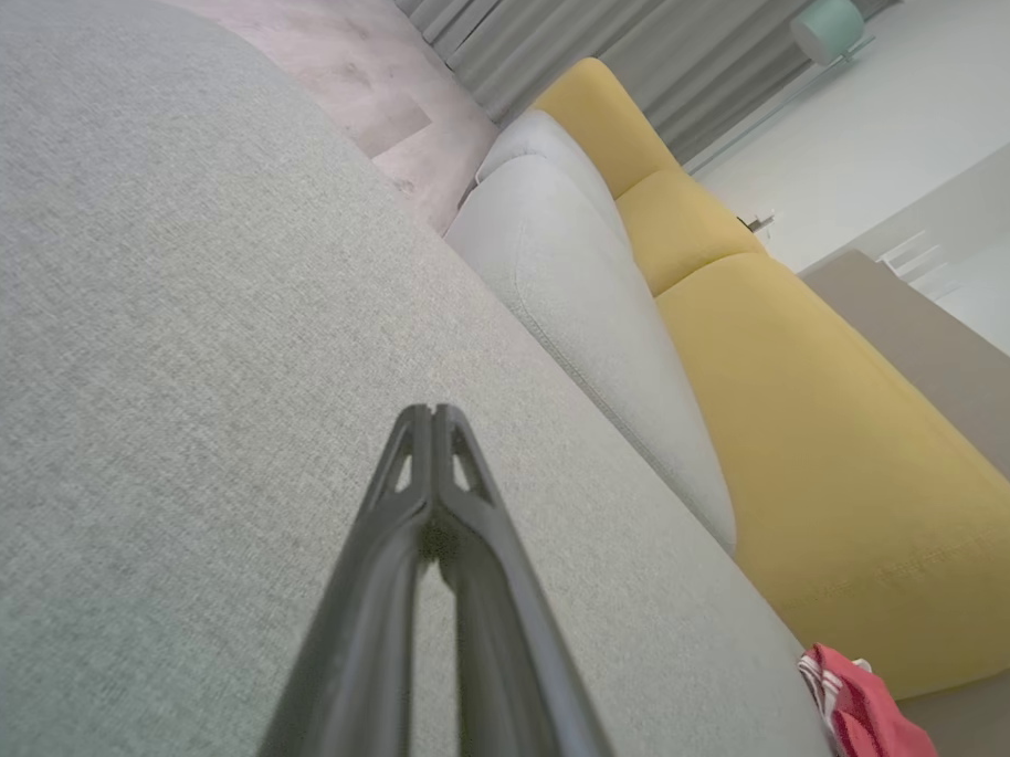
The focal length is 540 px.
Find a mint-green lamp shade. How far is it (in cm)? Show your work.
Position in the image: (832, 28)
Opposite edges: (807, 6), (852, 51)
Size in the image = √((852 - 807)² + (51 - 6)²) = 64 px
True size ≈ 30.5 cm
Depth = focal length × true size / size in the image = 540 × 30.5 / 64 = 257.3 cm
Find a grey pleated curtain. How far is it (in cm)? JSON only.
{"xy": [608, 38], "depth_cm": 304.7}
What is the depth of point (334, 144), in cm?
37.9
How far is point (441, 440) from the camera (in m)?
0.09
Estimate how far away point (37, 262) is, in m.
0.16
